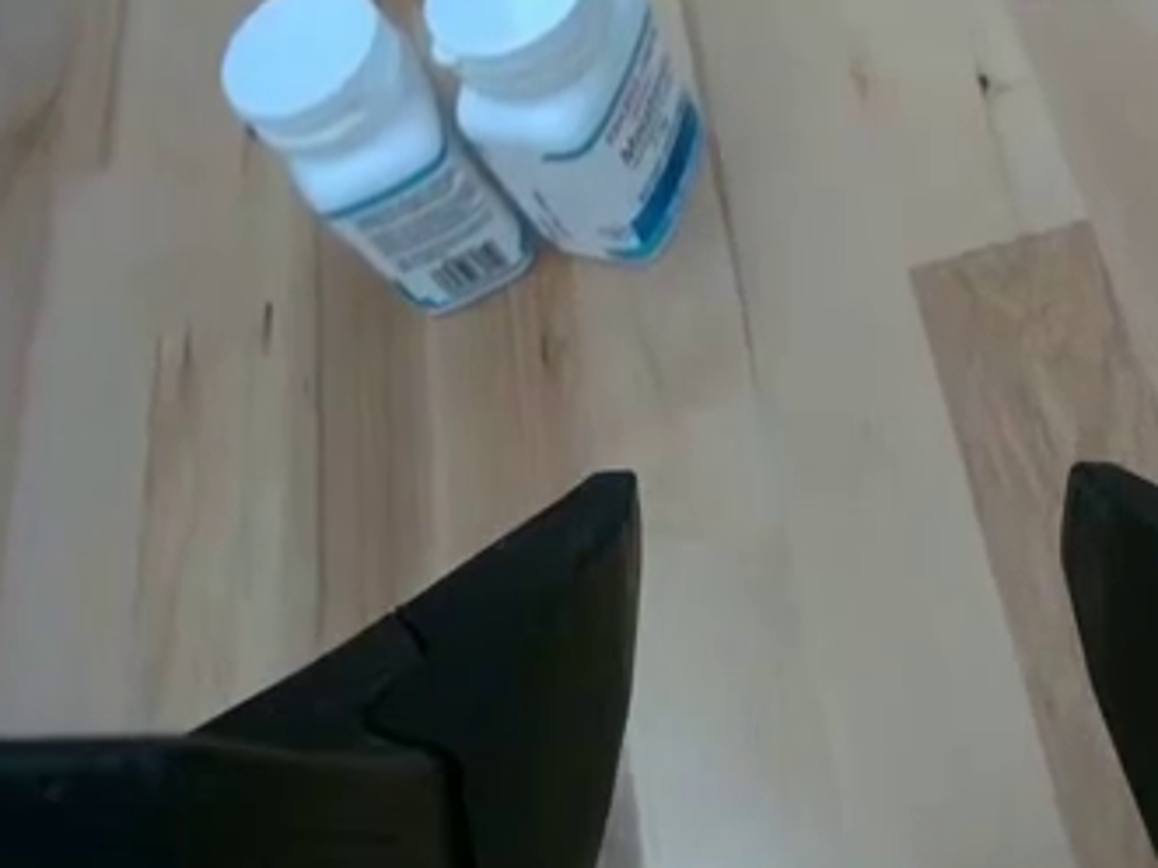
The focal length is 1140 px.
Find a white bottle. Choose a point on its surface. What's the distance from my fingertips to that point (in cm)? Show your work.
Where the fingertips would meet: at (850, 522), depth ~ 11.0 cm
White bottle: at (327, 85), depth ~ 24.7 cm
Forward = object depth - fingertip depth = 24.7 - 11.0 = 13.7 cm
Right of the fingertips ~ -10.1 cm
Down from the fingertips ~ -7.1 cm
Total distance = sqrt(forward**2 + right**2 + down**2) = sqrt(13.7**2 + (-10.1)**2 + (-7.1)**2) = 18.4 cm
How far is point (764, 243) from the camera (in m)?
0.299
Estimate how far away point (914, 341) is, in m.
0.277
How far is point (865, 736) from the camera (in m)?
0.239
